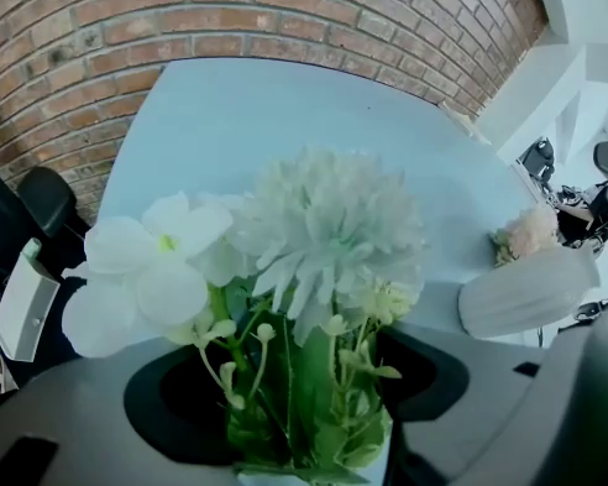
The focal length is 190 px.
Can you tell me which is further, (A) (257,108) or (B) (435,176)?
(B) (435,176)

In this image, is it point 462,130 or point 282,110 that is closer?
point 282,110

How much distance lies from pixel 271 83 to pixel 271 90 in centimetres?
3.5

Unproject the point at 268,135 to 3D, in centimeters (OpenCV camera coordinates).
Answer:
(-3.8, -11.6, 18.2)

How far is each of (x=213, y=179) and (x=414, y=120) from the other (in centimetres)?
43.8

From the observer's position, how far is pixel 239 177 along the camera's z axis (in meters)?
0.148

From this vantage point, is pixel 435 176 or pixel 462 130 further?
pixel 462 130

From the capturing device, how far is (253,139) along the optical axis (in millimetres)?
174

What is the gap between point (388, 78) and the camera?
1.362 ft

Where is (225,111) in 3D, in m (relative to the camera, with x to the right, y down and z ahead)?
(-0.095, -0.158, 0.185)

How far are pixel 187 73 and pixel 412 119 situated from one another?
460mm

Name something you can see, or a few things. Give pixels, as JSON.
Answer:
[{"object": "vase", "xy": [525, 292]}]

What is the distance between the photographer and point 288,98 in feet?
0.764

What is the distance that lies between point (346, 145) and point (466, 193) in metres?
0.225

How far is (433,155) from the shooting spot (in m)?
0.272

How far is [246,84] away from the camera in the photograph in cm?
22.9

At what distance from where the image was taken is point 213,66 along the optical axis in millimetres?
247

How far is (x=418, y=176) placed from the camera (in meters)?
0.222
